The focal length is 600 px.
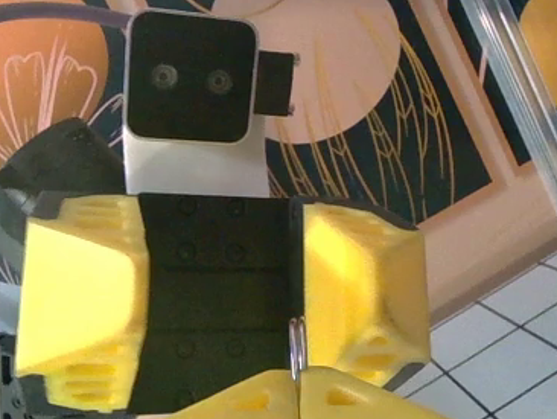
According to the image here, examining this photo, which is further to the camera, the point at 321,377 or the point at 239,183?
the point at 239,183

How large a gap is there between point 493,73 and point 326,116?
24.3 cm

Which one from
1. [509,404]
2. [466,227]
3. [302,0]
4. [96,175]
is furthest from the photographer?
[466,227]

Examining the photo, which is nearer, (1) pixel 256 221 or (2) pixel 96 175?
(1) pixel 256 221

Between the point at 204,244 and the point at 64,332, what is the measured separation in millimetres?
77

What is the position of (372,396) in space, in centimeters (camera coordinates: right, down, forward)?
(1.2, 2.5, 8.0)

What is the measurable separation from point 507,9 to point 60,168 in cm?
69.1

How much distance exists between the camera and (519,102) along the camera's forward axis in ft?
2.654

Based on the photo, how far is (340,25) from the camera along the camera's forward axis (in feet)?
2.542

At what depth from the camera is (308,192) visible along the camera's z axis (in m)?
0.795

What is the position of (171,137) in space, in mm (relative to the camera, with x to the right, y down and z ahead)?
(-36, -24, 201)

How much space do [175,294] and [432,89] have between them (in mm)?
686

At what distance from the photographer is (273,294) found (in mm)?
198

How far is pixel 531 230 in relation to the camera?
2.787 feet

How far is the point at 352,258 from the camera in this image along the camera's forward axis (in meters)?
0.140

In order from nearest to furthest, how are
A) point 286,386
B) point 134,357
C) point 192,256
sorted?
1. point 286,386
2. point 134,357
3. point 192,256

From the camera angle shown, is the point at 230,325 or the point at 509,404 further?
the point at 509,404

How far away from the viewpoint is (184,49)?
0.638 feet

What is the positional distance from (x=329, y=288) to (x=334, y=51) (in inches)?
26.22

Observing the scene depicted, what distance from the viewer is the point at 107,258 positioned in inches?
4.66

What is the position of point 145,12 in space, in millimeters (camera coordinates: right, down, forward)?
(-42, -63, 189)

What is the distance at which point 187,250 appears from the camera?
0.193 metres

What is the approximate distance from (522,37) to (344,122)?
0.261 m
